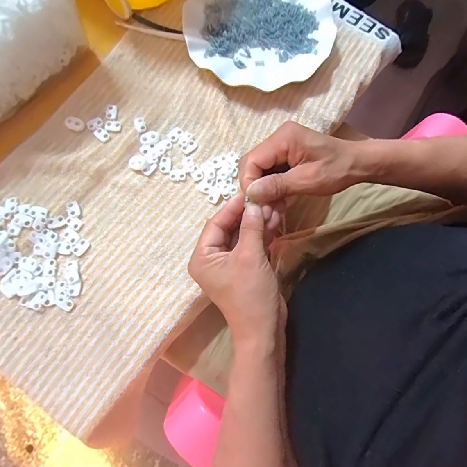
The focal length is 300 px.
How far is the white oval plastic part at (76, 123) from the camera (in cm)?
35.3
